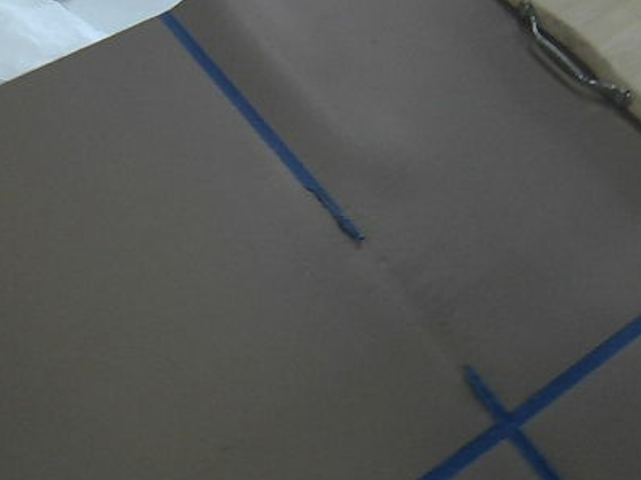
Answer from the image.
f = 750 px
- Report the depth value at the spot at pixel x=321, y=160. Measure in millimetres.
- About 524 millimetres from the camera.
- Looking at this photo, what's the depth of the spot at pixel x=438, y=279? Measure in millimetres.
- Estimated at 484 millimetres.
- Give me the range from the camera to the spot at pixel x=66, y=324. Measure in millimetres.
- Around 441 millimetres.
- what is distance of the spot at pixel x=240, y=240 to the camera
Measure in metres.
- Estimated at 0.484 metres.
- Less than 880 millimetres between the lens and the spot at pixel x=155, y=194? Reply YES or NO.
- YES
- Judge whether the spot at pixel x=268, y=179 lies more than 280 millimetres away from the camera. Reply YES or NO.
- YES
